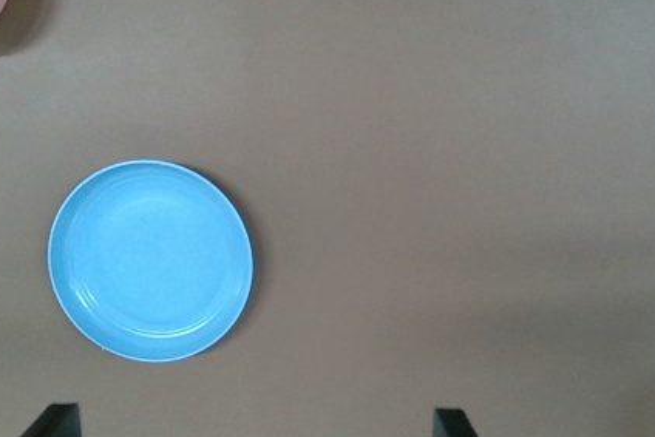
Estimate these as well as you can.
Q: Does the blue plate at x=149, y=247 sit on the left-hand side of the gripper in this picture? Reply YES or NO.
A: YES
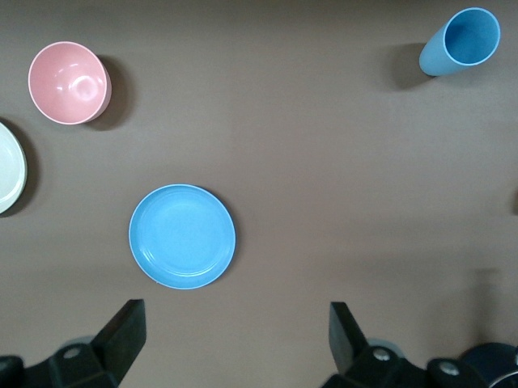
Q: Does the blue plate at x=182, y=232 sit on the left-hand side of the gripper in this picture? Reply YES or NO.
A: YES
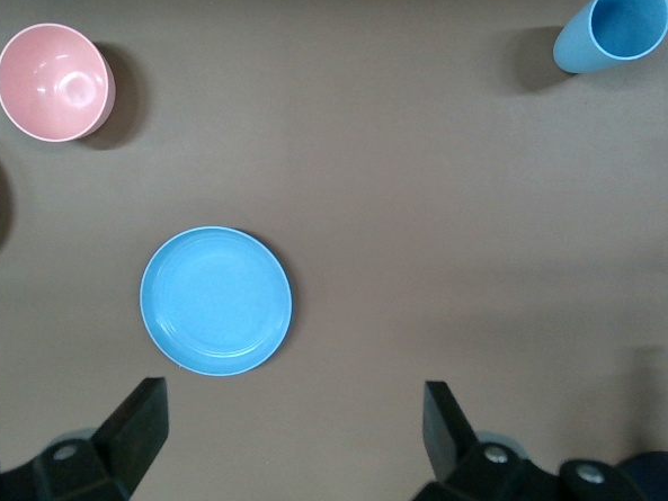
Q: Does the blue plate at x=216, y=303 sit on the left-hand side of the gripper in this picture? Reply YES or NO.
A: YES
